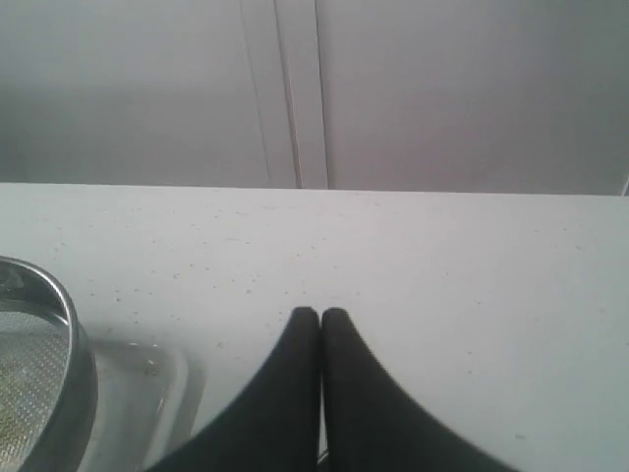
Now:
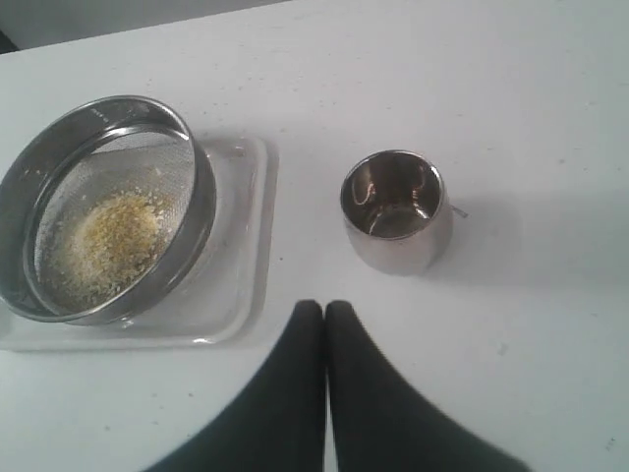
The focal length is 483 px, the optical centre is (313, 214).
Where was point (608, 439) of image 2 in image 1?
out of view
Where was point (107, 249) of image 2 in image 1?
out of view
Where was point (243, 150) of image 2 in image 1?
[155, 367]
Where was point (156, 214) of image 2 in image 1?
out of view
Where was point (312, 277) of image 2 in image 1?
out of view
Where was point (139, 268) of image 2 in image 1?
out of view
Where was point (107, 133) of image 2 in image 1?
out of view
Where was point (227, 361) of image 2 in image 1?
out of view
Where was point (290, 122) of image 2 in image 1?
[232, 334]
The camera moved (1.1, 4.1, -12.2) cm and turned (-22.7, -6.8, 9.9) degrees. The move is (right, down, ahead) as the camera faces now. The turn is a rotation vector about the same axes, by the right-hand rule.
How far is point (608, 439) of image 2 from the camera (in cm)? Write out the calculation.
Match in image 1: out of view, so can't triangulate
Depth ~ 28.6 cm
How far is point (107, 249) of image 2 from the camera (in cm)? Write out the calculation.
Match in image 1: out of view, so can't triangulate
Depth ~ 43.4 cm
